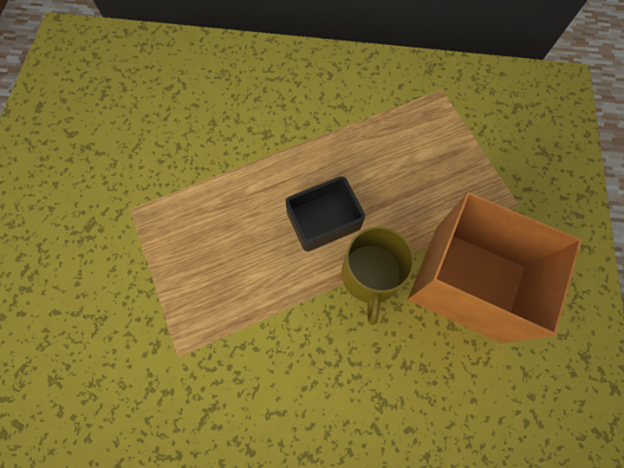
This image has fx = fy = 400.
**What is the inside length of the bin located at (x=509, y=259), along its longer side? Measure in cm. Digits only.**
14

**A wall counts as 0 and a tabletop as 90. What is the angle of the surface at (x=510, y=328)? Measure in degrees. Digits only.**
0

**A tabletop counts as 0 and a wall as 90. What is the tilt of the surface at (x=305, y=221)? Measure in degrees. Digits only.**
0

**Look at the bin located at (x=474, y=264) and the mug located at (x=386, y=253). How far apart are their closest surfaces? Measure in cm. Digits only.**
2

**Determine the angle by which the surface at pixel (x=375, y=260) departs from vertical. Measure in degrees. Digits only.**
90

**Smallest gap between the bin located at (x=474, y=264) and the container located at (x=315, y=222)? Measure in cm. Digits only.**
10

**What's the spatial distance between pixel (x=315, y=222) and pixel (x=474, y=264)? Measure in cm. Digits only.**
25

